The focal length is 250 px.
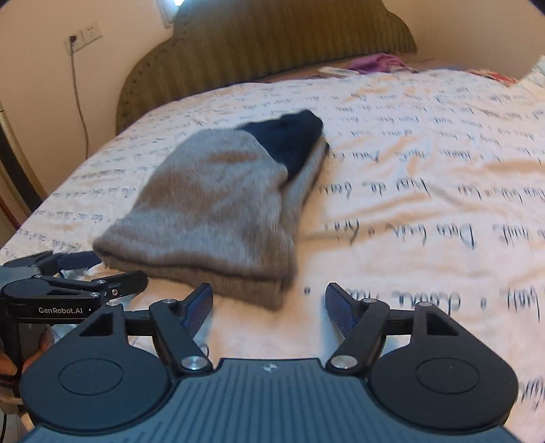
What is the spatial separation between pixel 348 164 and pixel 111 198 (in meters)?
0.36

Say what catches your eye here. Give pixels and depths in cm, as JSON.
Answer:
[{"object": "remote", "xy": [336, 72], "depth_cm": 81.4}]

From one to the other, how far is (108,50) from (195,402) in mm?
1232

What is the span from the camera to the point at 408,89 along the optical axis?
1.451ft

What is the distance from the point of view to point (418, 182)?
0.22 meters

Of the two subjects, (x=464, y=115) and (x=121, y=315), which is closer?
(x=121, y=315)

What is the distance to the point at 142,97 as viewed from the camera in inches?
34.78

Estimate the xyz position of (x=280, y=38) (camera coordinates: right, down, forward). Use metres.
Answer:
(0.051, -0.944, 1.014)

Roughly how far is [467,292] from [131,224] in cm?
29.2

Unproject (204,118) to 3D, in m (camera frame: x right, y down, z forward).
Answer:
(-0.157, -0.263, 0.556)

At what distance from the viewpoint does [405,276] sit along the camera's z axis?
0.16 metres

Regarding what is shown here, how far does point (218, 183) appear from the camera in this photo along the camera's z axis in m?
0.24

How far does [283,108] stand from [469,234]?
0.42 m

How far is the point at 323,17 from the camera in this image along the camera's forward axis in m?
1.03

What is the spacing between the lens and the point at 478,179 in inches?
7.84

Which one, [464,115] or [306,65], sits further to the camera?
[306,65]

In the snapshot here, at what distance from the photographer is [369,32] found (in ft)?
3.90

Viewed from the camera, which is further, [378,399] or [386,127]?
[386,127]
